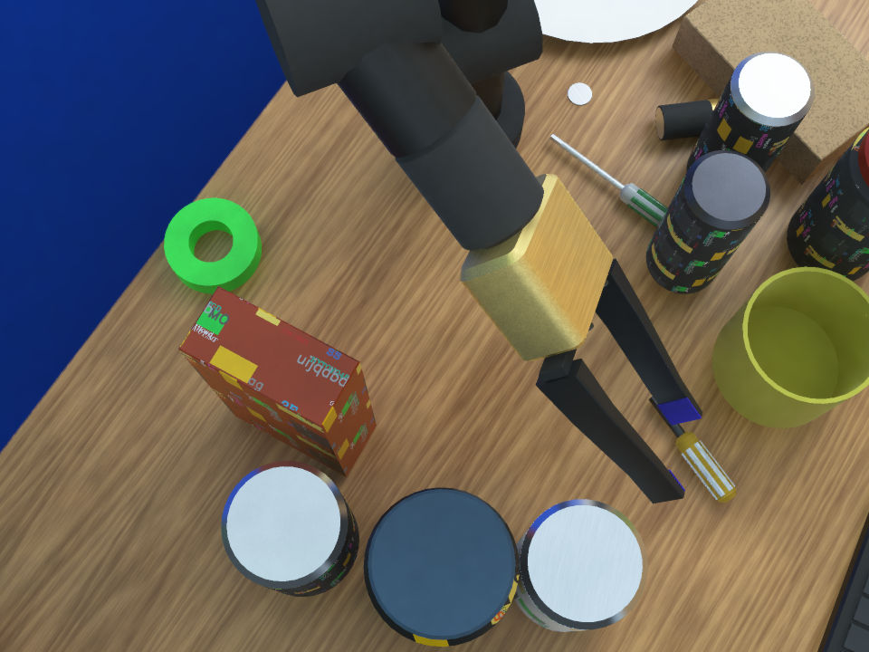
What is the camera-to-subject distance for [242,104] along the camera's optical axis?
5.217 feet

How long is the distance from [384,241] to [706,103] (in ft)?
0.847

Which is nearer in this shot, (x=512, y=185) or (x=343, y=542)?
(x=512, y=185)

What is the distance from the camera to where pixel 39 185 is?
4.051 feet

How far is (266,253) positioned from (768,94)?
0.363m

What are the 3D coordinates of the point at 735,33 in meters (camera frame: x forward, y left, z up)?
(0.799, -0.220, 0.214)

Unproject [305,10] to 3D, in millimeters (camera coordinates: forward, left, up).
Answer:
(456, 54, 132)

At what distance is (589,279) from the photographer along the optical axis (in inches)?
21.72

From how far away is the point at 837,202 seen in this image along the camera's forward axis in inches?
27.51

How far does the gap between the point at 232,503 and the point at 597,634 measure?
26.2cm

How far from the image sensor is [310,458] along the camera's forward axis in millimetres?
754

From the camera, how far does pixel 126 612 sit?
725 mm

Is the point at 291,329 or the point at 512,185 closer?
the point at 512,185

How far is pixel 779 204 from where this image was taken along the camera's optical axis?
2.652ft

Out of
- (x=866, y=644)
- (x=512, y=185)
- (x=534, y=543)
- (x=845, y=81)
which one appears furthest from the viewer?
(x=845, y=81)

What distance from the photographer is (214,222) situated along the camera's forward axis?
2.583ft

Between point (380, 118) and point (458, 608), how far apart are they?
26.5cm

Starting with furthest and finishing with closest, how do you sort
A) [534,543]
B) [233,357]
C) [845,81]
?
[845,81] > [534,543] > [233,357]

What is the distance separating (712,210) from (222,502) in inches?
14.83

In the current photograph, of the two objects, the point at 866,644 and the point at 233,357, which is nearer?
the point at 233,357

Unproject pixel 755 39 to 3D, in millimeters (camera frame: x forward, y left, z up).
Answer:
(798, -235, 210)

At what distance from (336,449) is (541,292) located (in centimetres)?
19.7

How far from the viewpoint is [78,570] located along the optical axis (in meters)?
0.733
